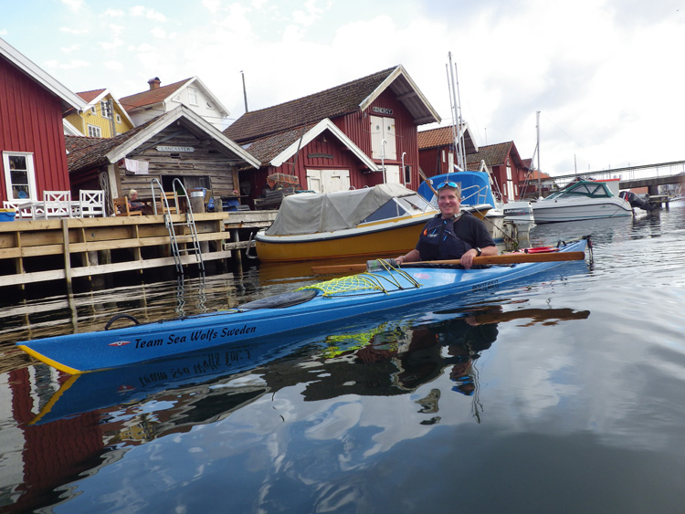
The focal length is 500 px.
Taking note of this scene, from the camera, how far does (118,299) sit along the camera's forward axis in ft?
30.1

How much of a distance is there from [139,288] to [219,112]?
31.2 metres

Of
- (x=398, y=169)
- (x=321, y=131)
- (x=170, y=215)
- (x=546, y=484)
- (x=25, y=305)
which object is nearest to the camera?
(x=546, y=484)

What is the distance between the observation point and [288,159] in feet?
66.5

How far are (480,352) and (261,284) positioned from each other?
6715mm

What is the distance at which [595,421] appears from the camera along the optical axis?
283 cm

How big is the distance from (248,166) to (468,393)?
17.2 meters

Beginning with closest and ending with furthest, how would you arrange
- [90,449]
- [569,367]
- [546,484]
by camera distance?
[546,484] → [90,449] → [569,367]

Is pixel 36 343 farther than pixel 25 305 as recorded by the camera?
No

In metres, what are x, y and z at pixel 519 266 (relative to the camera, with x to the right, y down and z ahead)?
(2.92, 0.15, 8.23)

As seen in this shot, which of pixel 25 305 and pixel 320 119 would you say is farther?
pixel 320 119

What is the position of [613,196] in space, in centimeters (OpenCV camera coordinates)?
(1575, -350, 2895)

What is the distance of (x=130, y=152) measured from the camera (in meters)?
15.1

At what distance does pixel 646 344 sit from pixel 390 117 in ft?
73.3

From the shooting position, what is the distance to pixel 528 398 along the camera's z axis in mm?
3211

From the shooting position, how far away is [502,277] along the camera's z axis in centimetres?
779

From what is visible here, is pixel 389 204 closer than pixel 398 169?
Yes

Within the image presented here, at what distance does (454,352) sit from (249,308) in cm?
218

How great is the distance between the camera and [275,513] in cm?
217

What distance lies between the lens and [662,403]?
2.99 metres

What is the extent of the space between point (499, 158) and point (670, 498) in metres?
39.7

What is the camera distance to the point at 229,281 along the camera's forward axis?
37.0 feet

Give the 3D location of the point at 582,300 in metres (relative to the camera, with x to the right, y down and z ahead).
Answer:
(3.00, 0.55, 6.24)
